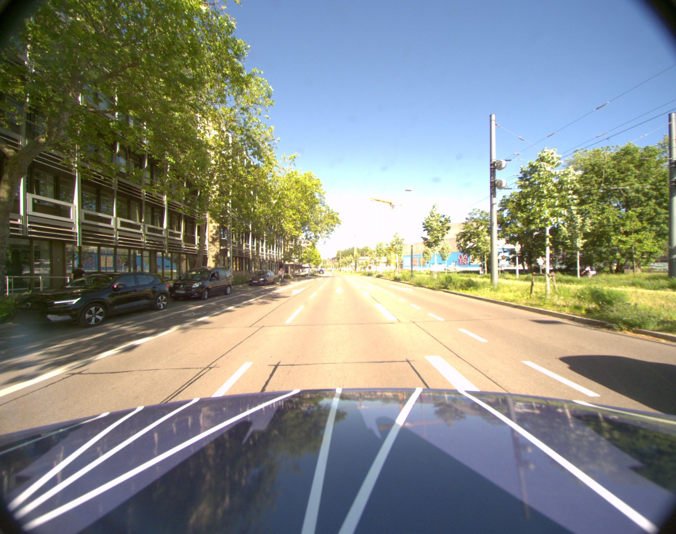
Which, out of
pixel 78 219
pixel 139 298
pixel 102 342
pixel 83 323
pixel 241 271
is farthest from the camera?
pixel 241 271

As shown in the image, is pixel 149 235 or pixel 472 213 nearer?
pixel 149 235

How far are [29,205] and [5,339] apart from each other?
10.5 metres

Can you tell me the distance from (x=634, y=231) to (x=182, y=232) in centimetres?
5430

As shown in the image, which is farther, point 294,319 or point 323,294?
point 323,294

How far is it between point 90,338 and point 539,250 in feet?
174

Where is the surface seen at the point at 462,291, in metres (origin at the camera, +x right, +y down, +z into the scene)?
(6.68, 1.19, 12.86)

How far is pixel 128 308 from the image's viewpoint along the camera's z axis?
8356 millimetres

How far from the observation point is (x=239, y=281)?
23237mm

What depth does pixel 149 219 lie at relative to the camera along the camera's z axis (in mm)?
22062

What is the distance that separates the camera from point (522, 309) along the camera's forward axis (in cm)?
793

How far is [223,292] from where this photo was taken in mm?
14868

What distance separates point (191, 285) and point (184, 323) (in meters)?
5.25

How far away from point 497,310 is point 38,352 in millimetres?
13012

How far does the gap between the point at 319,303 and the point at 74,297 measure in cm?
820

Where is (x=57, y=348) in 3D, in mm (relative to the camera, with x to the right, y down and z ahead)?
(-6838, 1900, 5753)

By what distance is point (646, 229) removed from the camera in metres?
27.5

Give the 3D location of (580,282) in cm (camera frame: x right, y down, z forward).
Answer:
(1655, 87, 1631)

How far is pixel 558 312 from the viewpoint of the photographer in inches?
287

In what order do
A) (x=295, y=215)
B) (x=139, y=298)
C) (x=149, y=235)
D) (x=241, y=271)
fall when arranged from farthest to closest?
1. (x=241, y=271)
2. (x=295, y=215)
3. (x=149, y=235)
4. (x=139, y=298)

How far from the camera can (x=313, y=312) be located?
29.9 ft

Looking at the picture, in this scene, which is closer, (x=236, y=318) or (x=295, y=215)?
(x=236, y=318)

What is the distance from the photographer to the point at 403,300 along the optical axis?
11492mm
